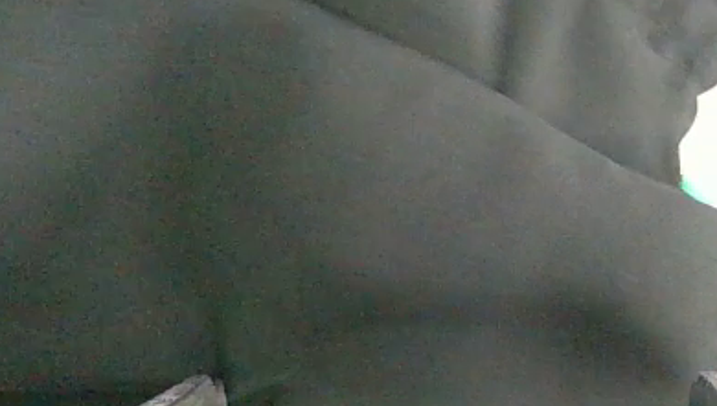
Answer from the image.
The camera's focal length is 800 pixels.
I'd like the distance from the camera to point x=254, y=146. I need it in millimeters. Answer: 159mm
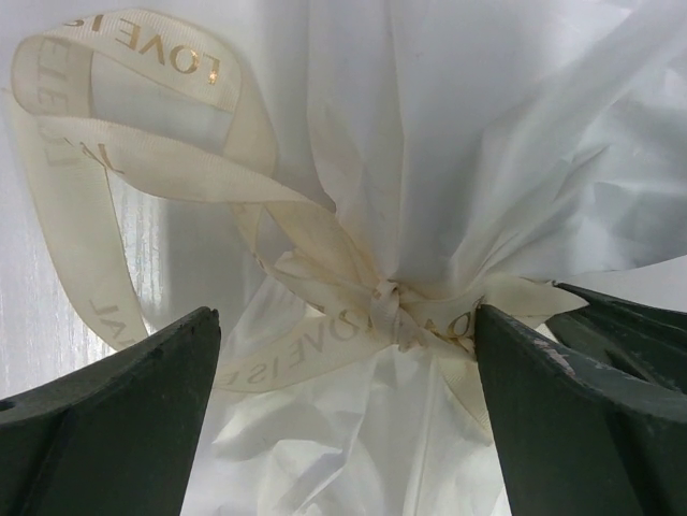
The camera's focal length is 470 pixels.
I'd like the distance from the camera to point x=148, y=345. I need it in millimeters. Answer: 109mm
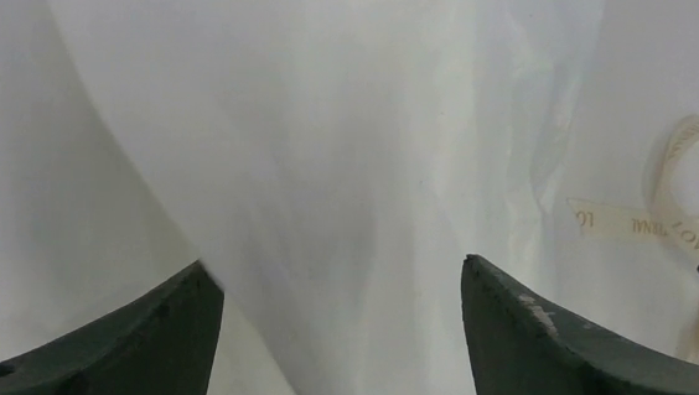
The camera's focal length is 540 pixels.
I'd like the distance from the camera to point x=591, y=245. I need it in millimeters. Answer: 350mm
